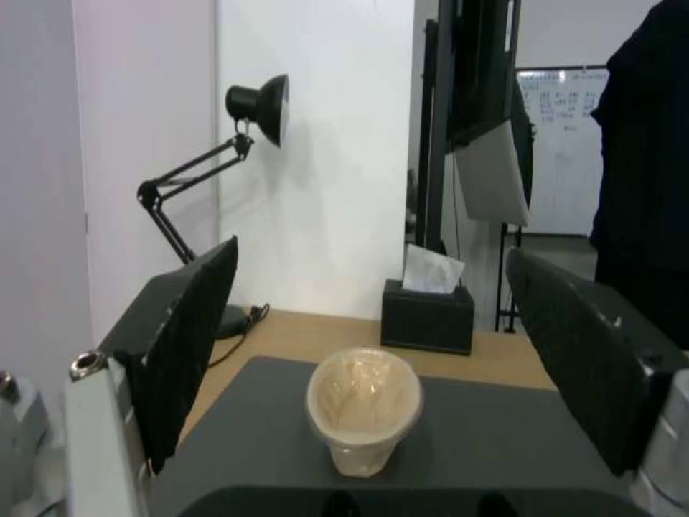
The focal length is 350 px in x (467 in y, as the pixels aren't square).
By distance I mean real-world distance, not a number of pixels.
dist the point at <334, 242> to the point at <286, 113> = 0.286 m
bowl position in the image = <364, 406>
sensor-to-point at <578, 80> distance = 2.613 m
